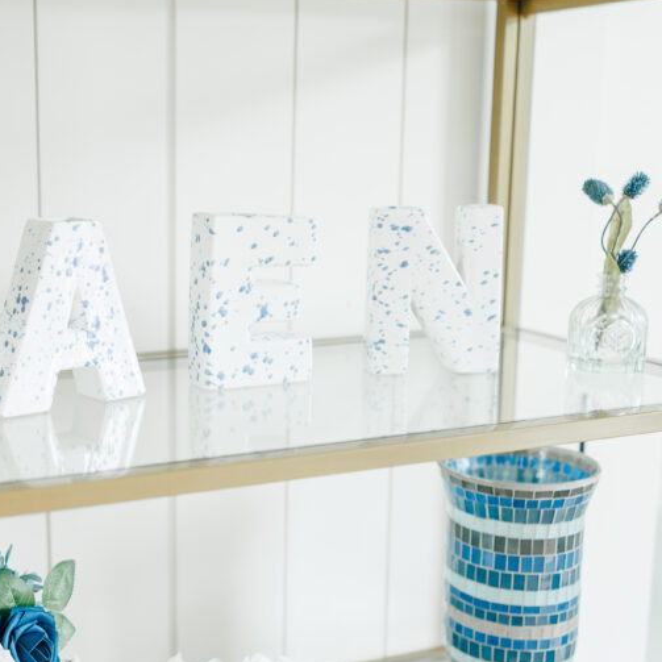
Question: distance camera the white speckled letter near x=59, y=323
(Unit: m)
Answer: 1.46

Question: Report the point-to-point distance between the white speckled letter near x=59, y=323 and the blue mosaic vase near x=515, y=587. (Unit: m)
Answer: 0.62

Question: Need depth of the blue mosaic vase near x=515, y=587 from the camera. (Unit: m)
Answer: 1.71

Question: What's the z-distance of the point at x=215, y=45 from the camera, in m?
Answer: 1.72

Question: I'm wondering how far the point at x=348, y=569 is from the point at x=215, y=45. (Unit: m)
Answer: 0.68

Question: What's the spatial distance between the point at x=157, y=595 and the point at x=334, y=603, in m?
Answer: 0.25

